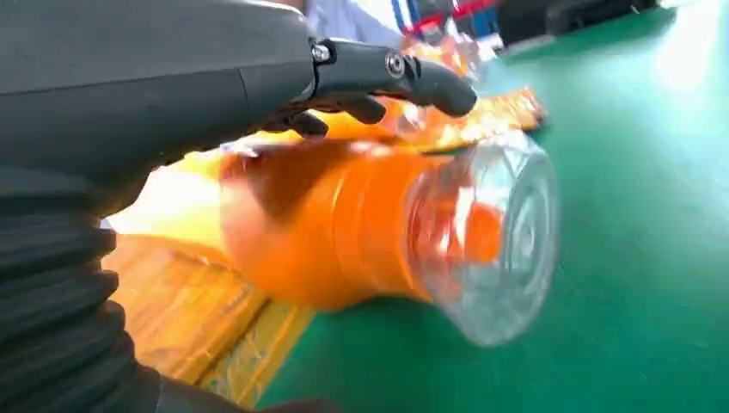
(1) Is the spot at pixel (520,22) in excess of 1 m from the lens?
Solution: no
